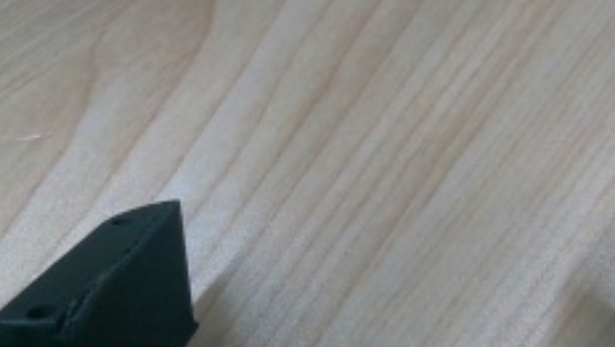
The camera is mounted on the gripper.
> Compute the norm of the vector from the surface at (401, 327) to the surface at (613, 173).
2.1 inches
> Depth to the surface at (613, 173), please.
4.4 inches
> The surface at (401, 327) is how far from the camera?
3.9 inches
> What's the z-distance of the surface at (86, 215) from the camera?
4.6 inches
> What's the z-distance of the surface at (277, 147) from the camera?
4.8 inches
